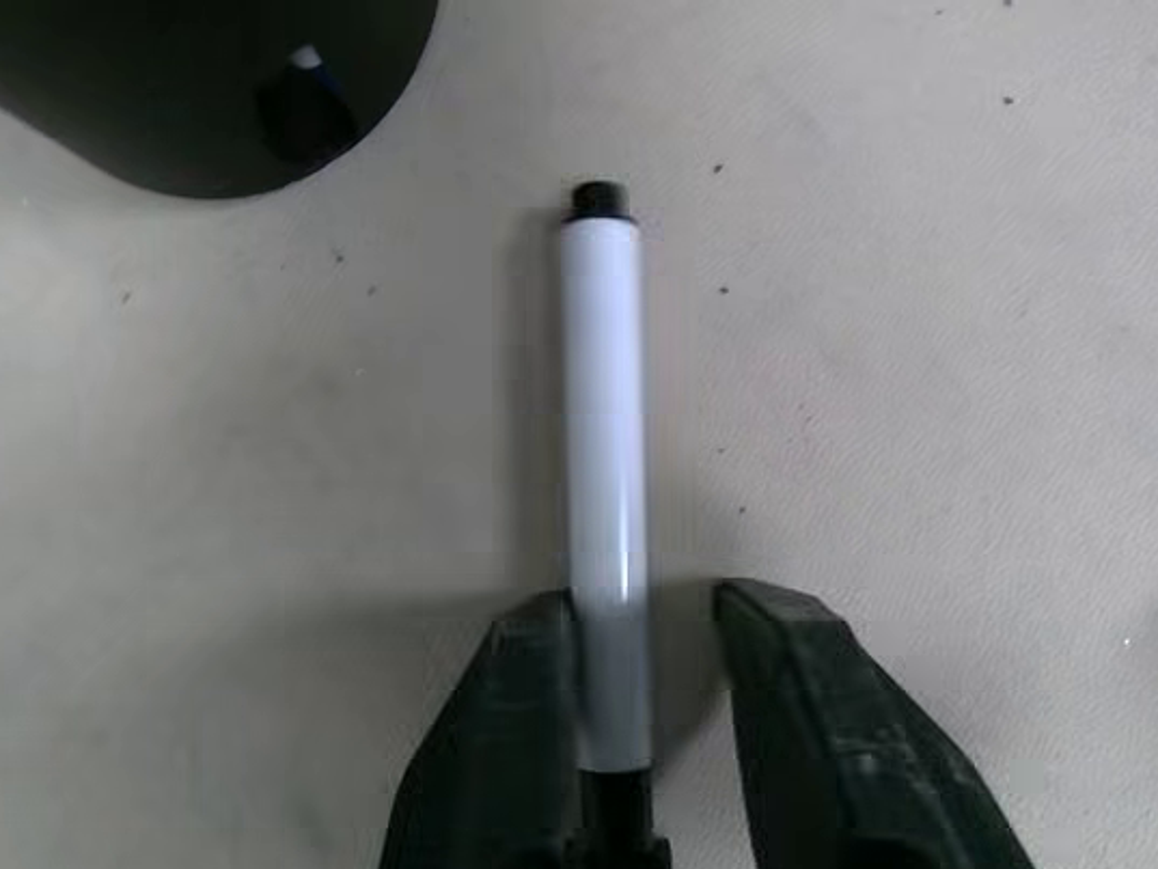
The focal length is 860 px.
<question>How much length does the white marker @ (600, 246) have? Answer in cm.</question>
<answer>7.3 cm</answer>
